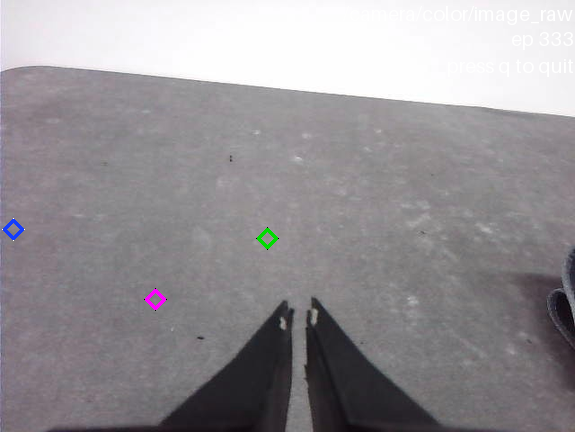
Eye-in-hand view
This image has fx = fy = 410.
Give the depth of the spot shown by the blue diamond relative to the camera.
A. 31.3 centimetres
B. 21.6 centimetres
A
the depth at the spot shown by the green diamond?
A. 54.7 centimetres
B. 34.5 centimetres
B
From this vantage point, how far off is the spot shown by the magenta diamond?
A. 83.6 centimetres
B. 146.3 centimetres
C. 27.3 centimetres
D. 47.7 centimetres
C
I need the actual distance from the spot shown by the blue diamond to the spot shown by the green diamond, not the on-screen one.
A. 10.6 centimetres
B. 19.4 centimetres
B
